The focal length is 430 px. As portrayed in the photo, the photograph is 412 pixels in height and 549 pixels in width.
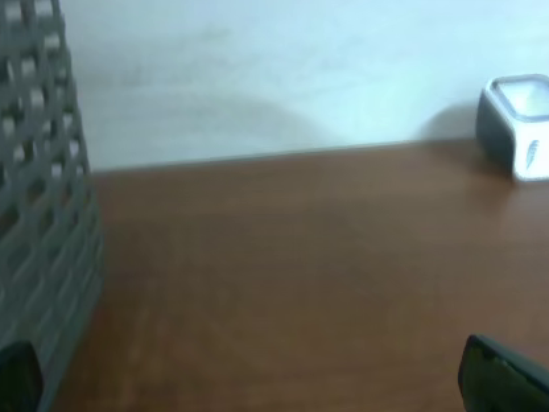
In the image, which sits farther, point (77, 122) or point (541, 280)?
point (541, 280)

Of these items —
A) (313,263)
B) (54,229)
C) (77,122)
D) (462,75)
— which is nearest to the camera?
(54,229)

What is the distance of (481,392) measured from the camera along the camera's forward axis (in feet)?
0.293

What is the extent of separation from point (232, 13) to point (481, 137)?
14.29 inches

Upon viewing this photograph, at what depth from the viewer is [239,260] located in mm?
408

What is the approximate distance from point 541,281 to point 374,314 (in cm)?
14.3

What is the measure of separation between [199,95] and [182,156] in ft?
0.311

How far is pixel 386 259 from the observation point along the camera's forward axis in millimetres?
396

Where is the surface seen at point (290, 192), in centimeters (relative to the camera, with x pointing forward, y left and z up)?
(52.2, -1.9, 1.7)

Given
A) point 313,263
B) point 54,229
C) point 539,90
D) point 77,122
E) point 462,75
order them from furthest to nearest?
point 462,75 > point 539,90 > point 313,263 > point 77,122 > point 54,229

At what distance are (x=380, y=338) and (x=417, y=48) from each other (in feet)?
1.342

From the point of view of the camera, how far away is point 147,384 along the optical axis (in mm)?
291

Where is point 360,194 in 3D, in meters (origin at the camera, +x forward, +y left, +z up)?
(0.503, -0.099, 0.013)

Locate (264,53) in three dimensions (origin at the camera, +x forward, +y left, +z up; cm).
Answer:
(56.2, 1.4, 19.9)

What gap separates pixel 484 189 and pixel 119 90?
18.78 inches

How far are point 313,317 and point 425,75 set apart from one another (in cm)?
40.1

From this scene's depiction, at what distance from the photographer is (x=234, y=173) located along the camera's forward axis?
580mm

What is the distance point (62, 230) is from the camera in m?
0.273

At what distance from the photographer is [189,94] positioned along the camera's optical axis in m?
0.583

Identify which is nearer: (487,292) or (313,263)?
(487,292)

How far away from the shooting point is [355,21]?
21.60 inches

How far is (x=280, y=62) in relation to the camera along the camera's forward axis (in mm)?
569
